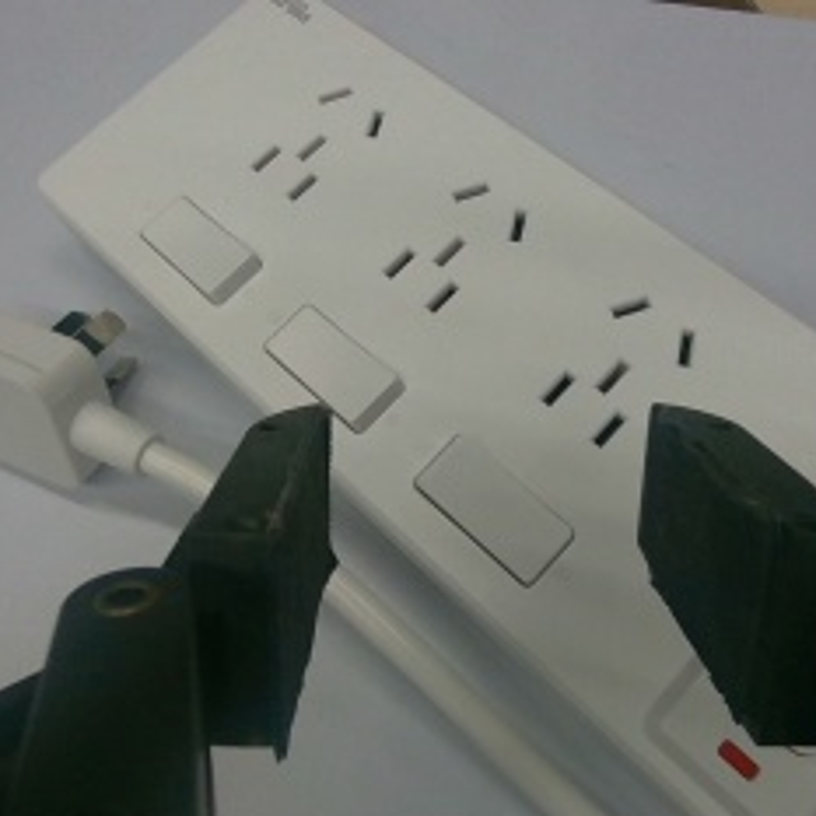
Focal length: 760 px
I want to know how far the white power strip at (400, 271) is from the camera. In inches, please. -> It's roughly 6.4 inches from the lens.
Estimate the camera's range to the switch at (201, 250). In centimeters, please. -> The switch at (201, 250) sits about 16.9 centimeters away.
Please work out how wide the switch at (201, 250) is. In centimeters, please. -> 1.3 centimeters, roughly.
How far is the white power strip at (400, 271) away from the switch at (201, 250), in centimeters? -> Around 4.5 centimeters.
